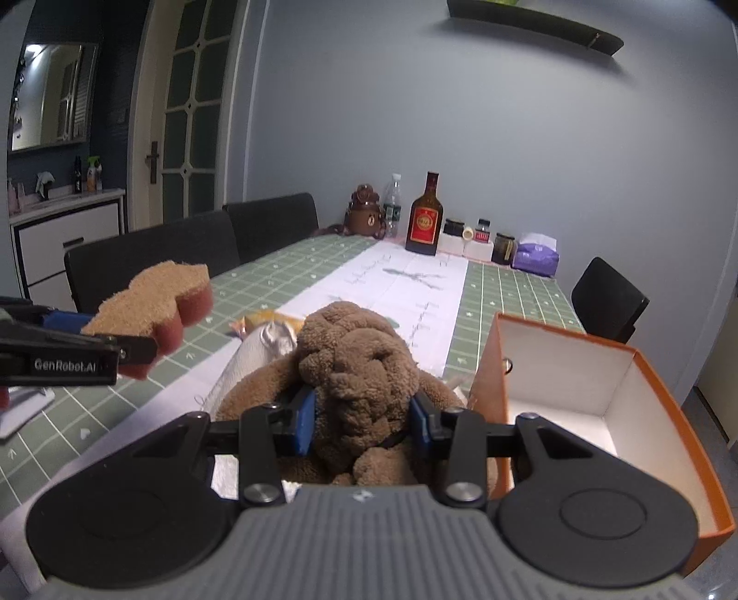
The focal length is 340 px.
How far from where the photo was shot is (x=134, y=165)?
152.9 centimetres

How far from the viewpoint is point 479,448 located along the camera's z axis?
0.241ft

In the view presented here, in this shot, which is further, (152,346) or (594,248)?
(594,248)

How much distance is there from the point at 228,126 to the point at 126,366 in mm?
1421

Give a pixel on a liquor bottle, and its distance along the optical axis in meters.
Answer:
(423,222), 1.010 meters

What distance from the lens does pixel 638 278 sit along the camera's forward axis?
970 mm

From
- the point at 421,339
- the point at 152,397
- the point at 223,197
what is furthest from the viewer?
the point at 223,197

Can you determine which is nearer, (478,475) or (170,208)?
(478,475)

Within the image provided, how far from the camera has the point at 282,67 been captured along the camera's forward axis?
3.648ft

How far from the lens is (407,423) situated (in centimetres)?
11.6

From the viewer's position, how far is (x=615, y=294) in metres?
0.666

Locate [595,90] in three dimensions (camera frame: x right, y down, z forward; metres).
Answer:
(0.789, -0.751, 0.792)

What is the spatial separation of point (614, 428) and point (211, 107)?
1901mm

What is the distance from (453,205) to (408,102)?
1.312 ft

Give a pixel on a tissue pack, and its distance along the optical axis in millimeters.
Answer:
(535,256), 1004 millimeters

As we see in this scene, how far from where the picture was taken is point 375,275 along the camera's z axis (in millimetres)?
816

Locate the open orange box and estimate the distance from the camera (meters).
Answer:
(614, 402), 0.373 meters

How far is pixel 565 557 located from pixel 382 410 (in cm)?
8.3

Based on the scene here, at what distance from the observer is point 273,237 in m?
0.920

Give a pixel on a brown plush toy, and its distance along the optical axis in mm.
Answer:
(358,365), 121 mm

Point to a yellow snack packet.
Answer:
(258,321)

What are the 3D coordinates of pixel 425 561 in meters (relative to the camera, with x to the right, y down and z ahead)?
(0.009, 0.037, 0.040)
